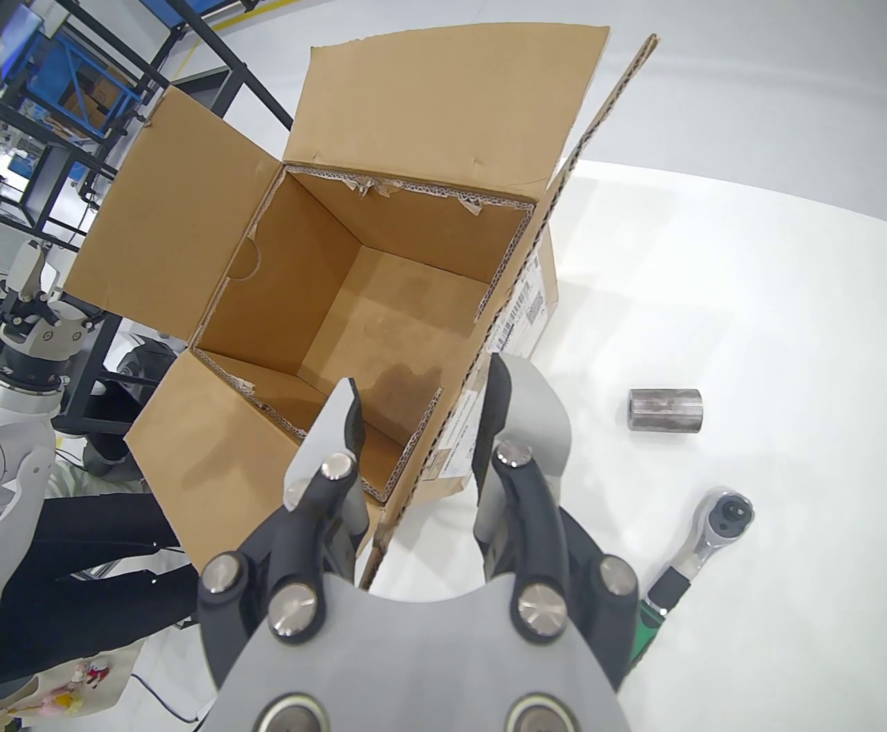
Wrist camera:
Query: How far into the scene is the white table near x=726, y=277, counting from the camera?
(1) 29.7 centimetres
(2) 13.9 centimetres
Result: (1) 29.7 centimetres
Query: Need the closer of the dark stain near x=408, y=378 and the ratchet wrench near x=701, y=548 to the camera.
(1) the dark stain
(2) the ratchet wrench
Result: (2) the ratchet wrench
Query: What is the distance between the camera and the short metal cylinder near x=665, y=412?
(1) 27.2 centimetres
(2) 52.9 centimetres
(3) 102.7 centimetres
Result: (1) 27.2 centimetres
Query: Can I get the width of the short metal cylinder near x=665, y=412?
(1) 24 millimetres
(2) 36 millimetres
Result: (2) 36 millimetres
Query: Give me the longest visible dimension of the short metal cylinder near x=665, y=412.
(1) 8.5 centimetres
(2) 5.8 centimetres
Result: (2) 5.8 centimetres
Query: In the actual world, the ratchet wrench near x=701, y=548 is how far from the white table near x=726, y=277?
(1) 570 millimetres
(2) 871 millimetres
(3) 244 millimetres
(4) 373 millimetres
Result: (3) 244 millimetres
